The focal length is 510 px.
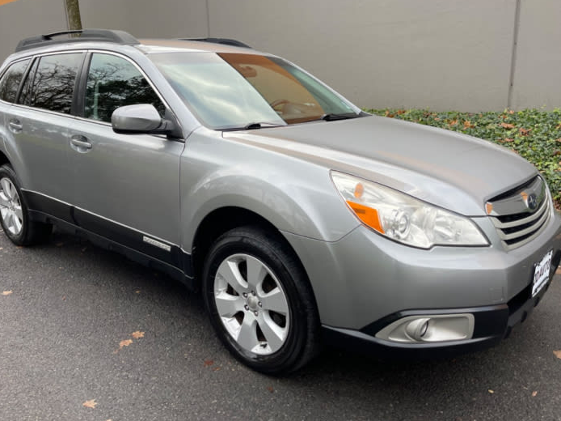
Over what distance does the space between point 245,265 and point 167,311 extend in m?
1.05

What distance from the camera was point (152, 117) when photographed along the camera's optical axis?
9.26 ft

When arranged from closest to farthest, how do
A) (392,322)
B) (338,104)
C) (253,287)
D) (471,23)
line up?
(392,322)
(253,287)
(338,104)
(471,23)

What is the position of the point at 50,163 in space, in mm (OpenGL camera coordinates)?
(-1766, 363, -3836)

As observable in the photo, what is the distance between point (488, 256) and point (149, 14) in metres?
12.8

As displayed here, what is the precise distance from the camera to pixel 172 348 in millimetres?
3024

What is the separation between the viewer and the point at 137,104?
292 cm

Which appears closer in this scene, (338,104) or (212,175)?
(212,175)

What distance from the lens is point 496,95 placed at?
7.92 metres

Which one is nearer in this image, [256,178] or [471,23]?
[256,178]

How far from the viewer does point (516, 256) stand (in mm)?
2281

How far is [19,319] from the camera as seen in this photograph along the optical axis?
3.37 m

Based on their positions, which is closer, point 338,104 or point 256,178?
point 256,178

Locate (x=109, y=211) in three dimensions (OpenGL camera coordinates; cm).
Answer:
(-115, -1, -338)

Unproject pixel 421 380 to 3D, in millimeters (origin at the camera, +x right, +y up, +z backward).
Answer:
(739, -892, -2694)

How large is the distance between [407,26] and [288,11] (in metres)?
2.65

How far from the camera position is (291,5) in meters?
10.00

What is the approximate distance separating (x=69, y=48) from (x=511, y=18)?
641cm

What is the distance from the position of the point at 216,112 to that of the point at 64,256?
7.68 feet

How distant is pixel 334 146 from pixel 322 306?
0.84 m

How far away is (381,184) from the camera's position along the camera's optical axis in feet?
7.40

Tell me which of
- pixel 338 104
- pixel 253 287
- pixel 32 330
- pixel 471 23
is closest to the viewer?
pixel 253 287

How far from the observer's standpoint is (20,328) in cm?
325
